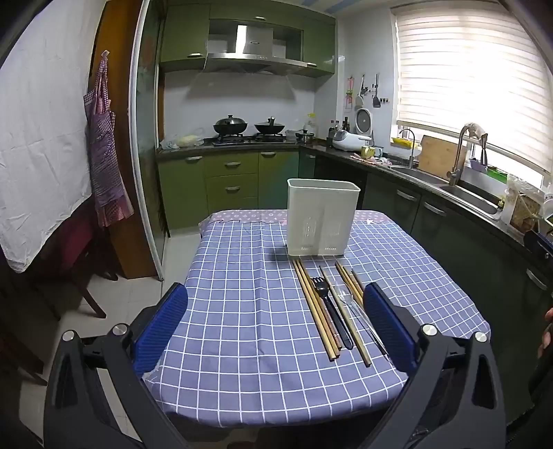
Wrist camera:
What's the z-distance of the surface at (172, 76) from the camera?
159.7 cm

The black fork at pixel (331, 311) vs the white bin at pixel (323, 217): is the first one farther from the camera?
No

Need depth of the desk at pixel (235, 311) from the camera.
32.3 cm

Work out how far the surface at (169, 168) is from the camera's viewpoint.
156.4 cm

Compare the surface at (390, 214) with the surface at (162, 223): which one is closer to the camera?
The surface at (390, 214)

The surface at (307, 97) vs the surface at (266, 282), which is nearer the lens?
The surface at (266, 282)

What's the z-distance of the surface at (235, 299) from the camera?
34.8 cm

